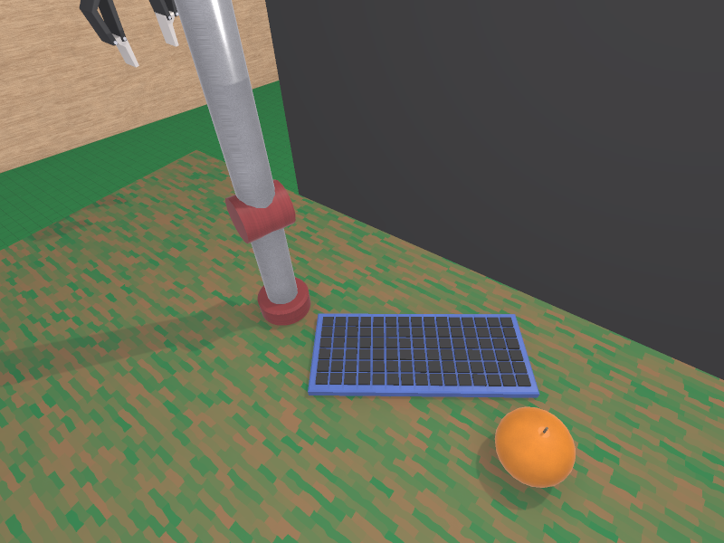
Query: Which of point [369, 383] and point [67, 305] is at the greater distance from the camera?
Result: Point [67, 305].
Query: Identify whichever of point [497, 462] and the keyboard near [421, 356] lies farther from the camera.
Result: The keyboard near [421, 356].
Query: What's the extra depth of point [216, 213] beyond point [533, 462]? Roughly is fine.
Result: 16 inches.
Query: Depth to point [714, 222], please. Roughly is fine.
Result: 28 inches.
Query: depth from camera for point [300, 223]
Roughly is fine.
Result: 31 inches.
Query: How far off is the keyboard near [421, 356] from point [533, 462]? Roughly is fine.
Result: 7 inches.
